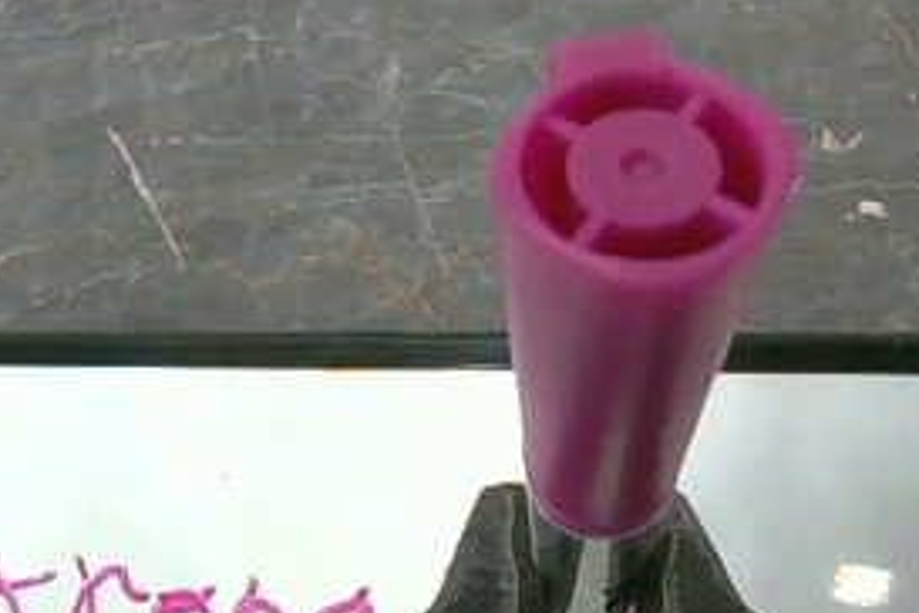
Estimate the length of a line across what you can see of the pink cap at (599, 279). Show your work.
Physical size ≈ 1.3 cm
Endpoints: (498, 239), (733, 332)
Apparent size = √((733 - 498)² + (332 - 239)²) = 253 px
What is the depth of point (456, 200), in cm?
39.6
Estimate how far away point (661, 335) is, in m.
0.063
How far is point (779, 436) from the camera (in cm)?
19.4
